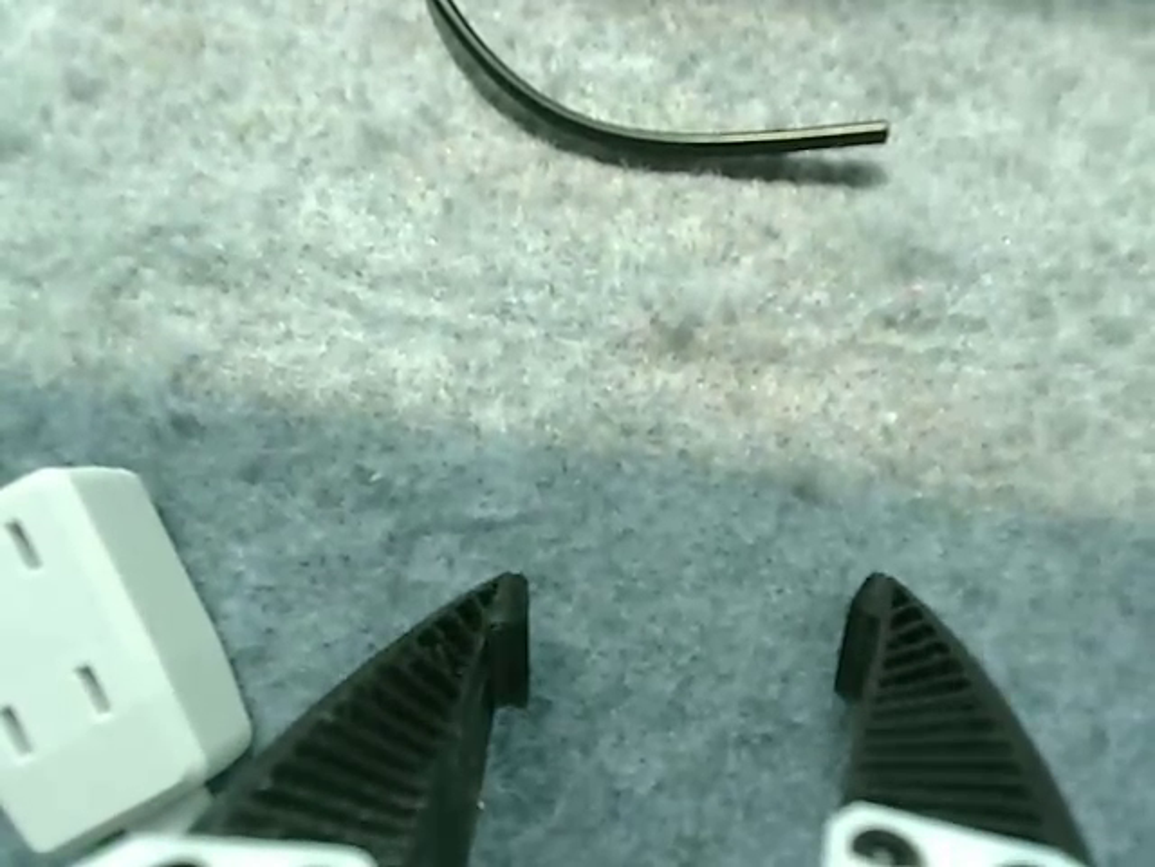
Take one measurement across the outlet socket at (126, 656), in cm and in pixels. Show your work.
Actual span ≈ 5.1 cm
Edge pixels: (126, 470), (126, 826)
Span in pixels = 826 − 470 = 356 px
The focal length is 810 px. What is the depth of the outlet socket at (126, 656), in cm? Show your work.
Depth = focal length × actual span ÷ span in pixels = 810 × 5.1 ÷ 356 = 11.6 cm
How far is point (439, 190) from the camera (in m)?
0.145
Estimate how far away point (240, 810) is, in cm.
7.6
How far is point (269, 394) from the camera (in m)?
0.138
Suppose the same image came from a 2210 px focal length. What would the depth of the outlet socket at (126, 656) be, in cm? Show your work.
Depth = focal length × actual span ÷ span in pixels = 2210 × 5.1 ÷ 356 = 31.7 cm
